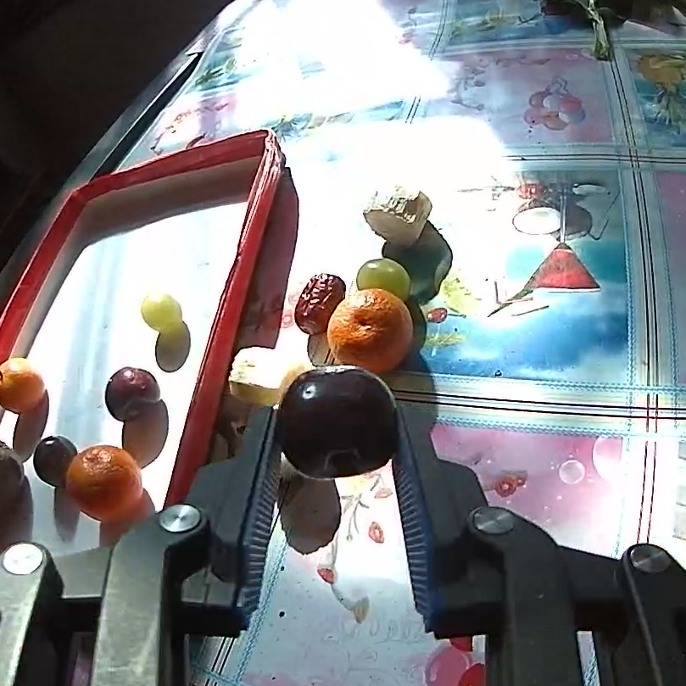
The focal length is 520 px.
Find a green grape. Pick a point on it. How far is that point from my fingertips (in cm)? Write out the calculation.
Where the fingertips would meet: at (336, 435), depth: about 12.9 cm
Green grape: at (387, 274), depth: about 23.6 cm
Ahead = object depth - fingertip depth = 23.6 - 12.9 = 10.7 cm
Right of the fingertips: about 2.4 cm
Down from the fingertips: about -4.4 cm
Straight-line distance = sqrt(ahead^2 + right^2 + down^2) = sqrt(10.7^2 + 2.4^2 + (-4.4)^2) = 11.8 cm
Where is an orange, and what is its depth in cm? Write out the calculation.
Position in the image: (369, 327)
Opposite edges: (330, 318), (411, 340)
Size in pixels = sqrt((411 - 330)^2 + (340 - 318)^2) = 84 px
True size: about 3.4 cm
Depth = focal length * true size / size in pixels = 520 * 3.4 / 84 = 21.0 cm
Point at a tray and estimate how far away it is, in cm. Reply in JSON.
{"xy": [175, 225], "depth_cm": 35.7}
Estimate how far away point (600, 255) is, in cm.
22.0
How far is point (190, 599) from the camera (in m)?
0.063
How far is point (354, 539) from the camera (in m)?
0.183
